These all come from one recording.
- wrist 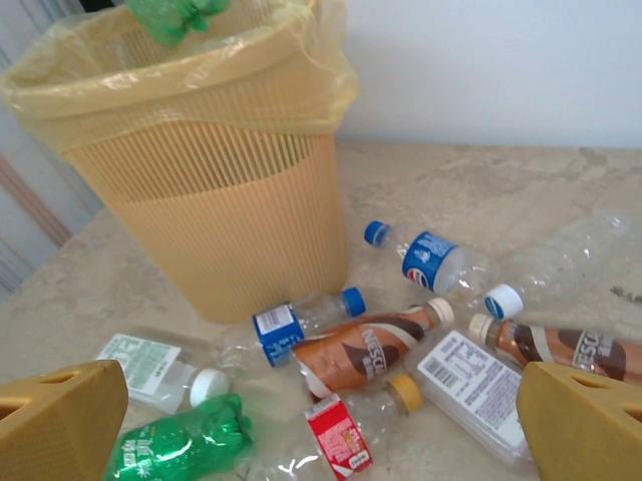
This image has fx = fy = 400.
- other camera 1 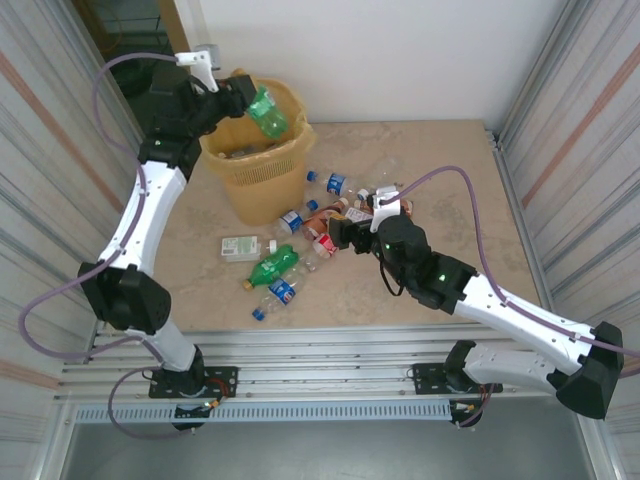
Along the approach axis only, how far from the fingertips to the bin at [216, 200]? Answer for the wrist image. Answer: 23.3 centimetres
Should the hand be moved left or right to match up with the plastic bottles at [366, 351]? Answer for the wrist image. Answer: right
